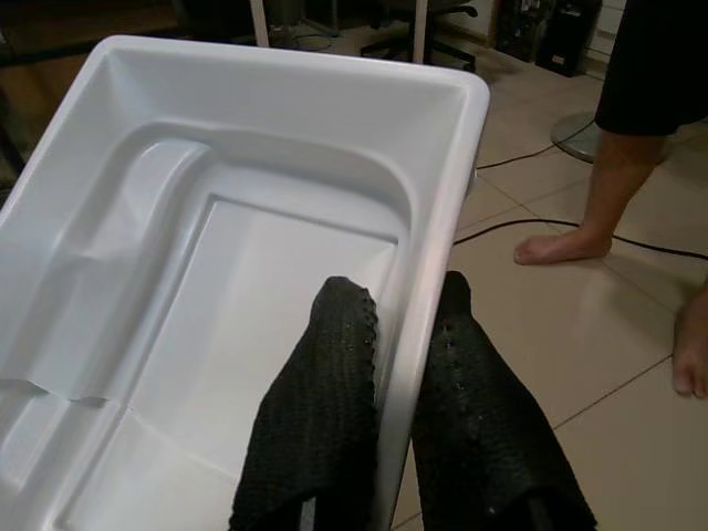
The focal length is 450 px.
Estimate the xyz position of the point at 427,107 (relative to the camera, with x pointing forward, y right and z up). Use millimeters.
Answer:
(100, 16, 34)

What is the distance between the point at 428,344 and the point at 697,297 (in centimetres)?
110.3

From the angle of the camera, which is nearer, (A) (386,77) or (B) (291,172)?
(A) (386,77)

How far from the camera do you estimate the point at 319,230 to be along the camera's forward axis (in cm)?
12.8

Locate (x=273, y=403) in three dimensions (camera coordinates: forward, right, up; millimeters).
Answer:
(63, -11, -20)

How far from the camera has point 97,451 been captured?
12.4 centimetres

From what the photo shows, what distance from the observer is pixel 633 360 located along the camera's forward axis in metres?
0.924

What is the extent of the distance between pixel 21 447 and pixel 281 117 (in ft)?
0.367

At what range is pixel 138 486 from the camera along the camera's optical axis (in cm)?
12.0

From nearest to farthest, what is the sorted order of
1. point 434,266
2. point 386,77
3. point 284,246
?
point 434,266 < point 386,77 < point 284,246

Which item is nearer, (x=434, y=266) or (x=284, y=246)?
(x=434, y=266)

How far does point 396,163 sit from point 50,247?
0.330 feet

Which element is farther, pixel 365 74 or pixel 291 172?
pixel 291 172

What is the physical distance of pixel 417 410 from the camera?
0.224 feet

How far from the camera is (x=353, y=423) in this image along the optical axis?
58 mm

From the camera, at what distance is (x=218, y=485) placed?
0.380 feet

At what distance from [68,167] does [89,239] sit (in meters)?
0.021

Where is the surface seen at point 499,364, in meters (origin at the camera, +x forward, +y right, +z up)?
(0.066, 0.021, -0.015)

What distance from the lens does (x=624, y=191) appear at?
38.57 inches

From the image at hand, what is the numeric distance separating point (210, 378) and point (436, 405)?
81 mm

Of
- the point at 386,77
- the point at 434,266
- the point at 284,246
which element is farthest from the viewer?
the point at 284,246

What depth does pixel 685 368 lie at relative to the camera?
0.881 metres

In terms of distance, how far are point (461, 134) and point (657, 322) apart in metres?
1.118
